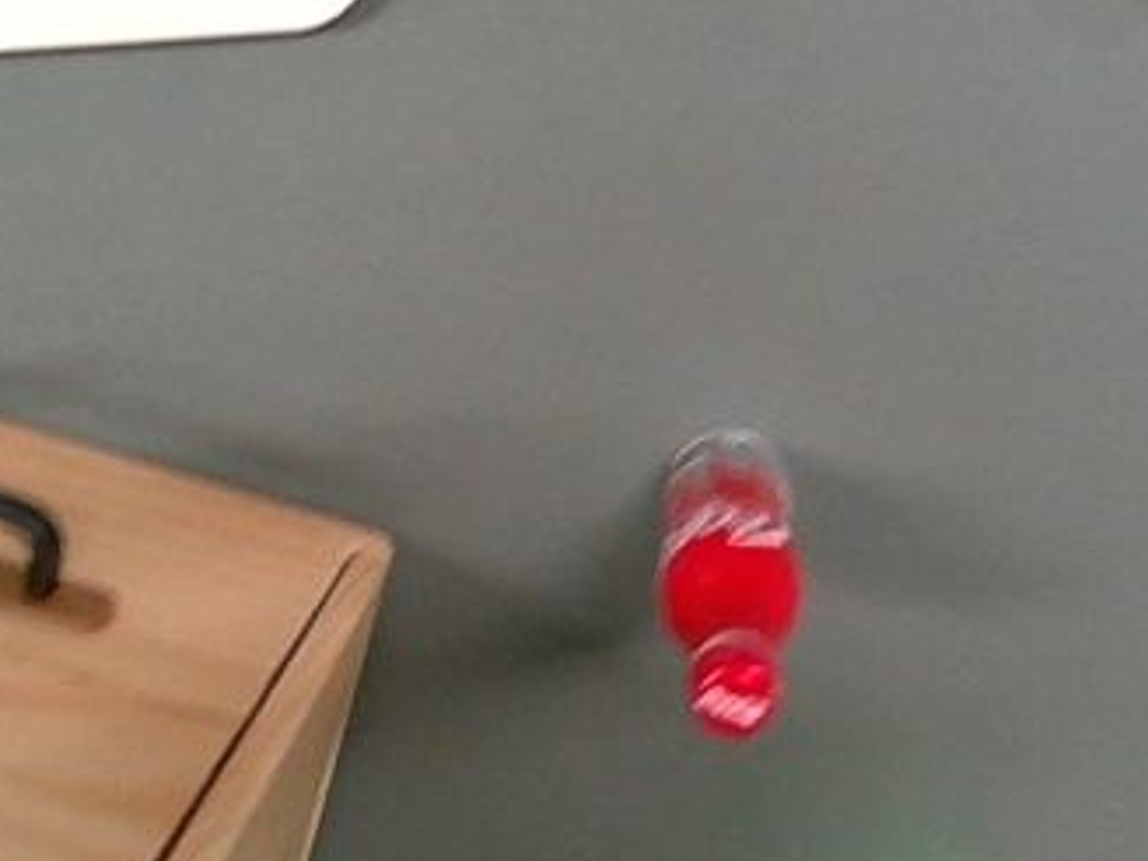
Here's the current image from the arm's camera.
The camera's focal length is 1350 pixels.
Estimate the camera's range to the red cap. (Unit: inches)
Answer:
Approximately 16.6 in.
the red cap, width
(Unit: inches)
Answer:
I'd put it at 1.1 in.
Distance from the red cap located at (x=729, y=673) to the bottle located at (x=729, y=579) in inches?
Answer:
Estimated: 2.1 in.
